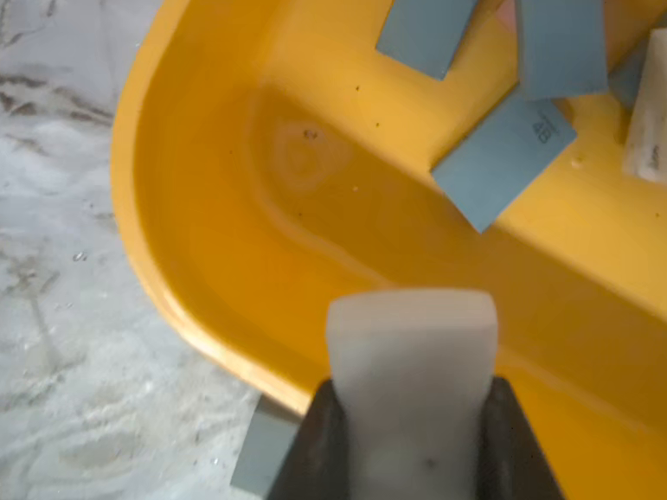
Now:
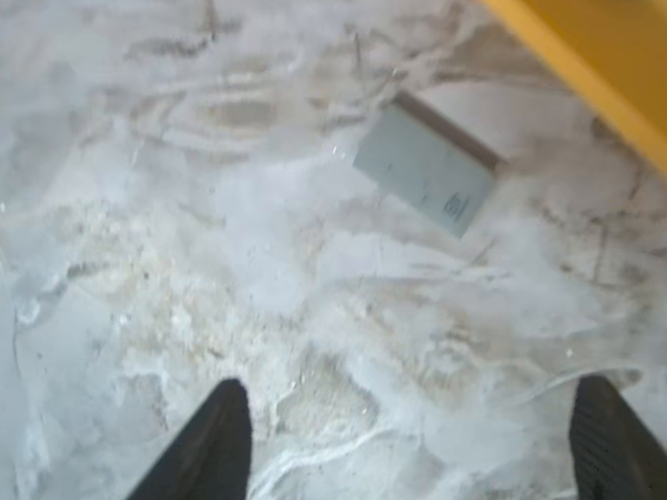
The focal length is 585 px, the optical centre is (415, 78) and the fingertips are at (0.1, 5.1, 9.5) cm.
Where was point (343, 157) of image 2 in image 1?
[224, 465]
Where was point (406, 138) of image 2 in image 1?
[275, 440]
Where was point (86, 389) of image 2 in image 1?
out of view
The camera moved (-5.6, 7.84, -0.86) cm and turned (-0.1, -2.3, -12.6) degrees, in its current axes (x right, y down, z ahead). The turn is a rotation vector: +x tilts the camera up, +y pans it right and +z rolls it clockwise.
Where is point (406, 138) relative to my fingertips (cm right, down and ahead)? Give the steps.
Match in image 1: (275, 440)
Lens distortion: small
With the camera's turn undone = (275, 440) rotated by (0.1, 2.3, 12.6) degrees = (225, 398)
Shift in y = 398 - 138 = 260 px
Pixels from centre = 398 - 78 = 320 px
Depth = (focal length * move down - pixels from centre * move ahead) / shift = (585 * 7.84 - 320 * (-0.86)) / 260 = (4586.4 - (-275.2)) / 260 = 4861.6 / 260 = 18.7 cm
Right of the camera = (x - centre x) * depth / focal length = (406 - 415) * 18.7 / 585 = -0.3 cm
Down from the camera = (y - centre y) * depth / focal length = (138 - 78) * 18.7 / 585 = 1.9 cm
Offset = (right, down, depth) - fingertips = (-0.3, 1.9, 18.7) - (0.1, 5.1, 9.5) = (-0.4, -3.2, 9.2) cm
If I closed now, would that point be between the fingertips? no
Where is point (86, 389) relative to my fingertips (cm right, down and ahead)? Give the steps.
Match in image 1: out of view, so can't triangulate
Depth by eye ~ 20.4 cm
Right of the camera ~ -11.5 cm
Down from the camera ~ 10.1 cm
Offset = (right, down, depth) - fingertips = (-11.5, 10.1, 20.4) - (0.1, 5.1, 9.5) = (-11.6, 5.0, 10.9) cm
If I closed now, would that point be between the fingertips? no
